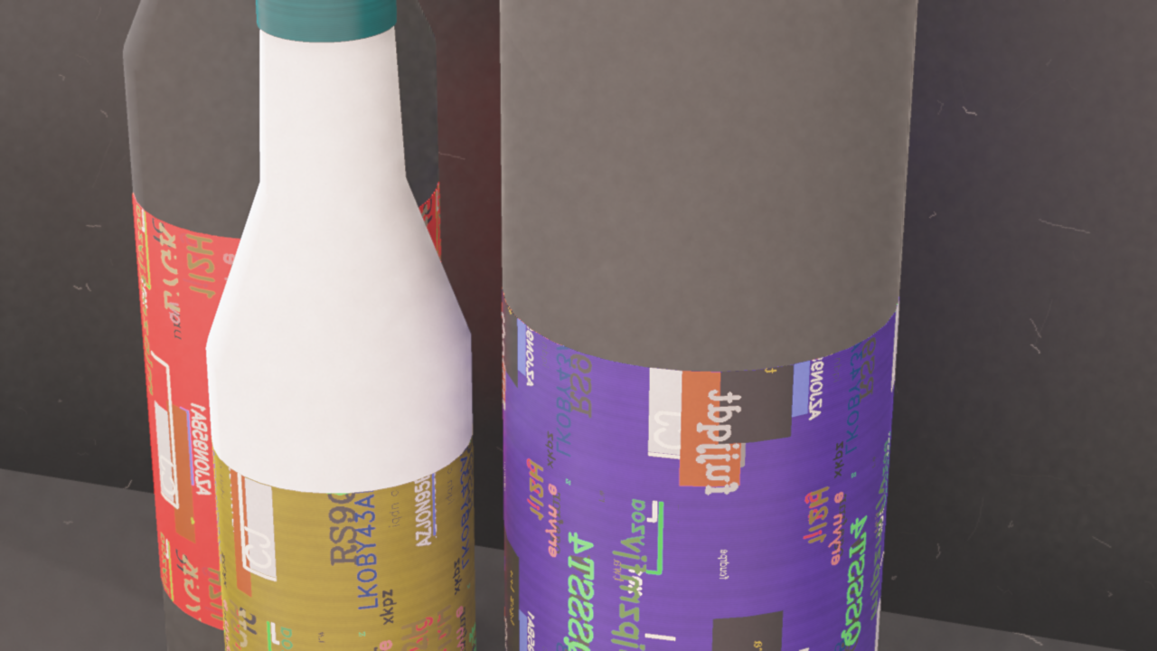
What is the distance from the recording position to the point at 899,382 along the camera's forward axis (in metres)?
0.703

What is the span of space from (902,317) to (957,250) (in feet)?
0.085

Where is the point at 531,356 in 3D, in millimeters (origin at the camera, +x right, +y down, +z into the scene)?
(-10, 7, 543)

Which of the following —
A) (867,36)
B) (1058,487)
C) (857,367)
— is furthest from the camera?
(1058,487)

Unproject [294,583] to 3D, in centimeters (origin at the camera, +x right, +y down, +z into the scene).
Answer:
(-6.4, 5.8, 56.9)

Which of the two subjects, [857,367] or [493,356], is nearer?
[857,367]

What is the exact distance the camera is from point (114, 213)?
0.759 metres

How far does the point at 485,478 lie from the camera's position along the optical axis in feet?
2.483

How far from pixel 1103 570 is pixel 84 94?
0.325m

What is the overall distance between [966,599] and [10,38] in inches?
12.75

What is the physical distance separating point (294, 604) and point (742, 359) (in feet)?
0.405

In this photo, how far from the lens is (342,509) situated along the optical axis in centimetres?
55.9

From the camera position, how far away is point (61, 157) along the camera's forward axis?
75.6 centimetres

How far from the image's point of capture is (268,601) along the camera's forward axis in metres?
0.574

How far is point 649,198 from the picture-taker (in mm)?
508

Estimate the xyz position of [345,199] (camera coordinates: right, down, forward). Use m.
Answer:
(-0.050, -0.027, 0.544)

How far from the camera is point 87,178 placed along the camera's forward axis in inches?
29.78

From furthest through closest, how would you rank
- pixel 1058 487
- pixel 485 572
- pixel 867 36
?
pixel 485 572 → pixel 1058 487 → pixel 867 36

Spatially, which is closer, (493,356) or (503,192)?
(503,192)

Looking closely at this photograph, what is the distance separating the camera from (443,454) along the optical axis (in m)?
0.567

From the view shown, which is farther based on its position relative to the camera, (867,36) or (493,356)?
(493,356)

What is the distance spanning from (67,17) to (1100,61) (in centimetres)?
29.7

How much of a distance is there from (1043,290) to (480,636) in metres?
0.186
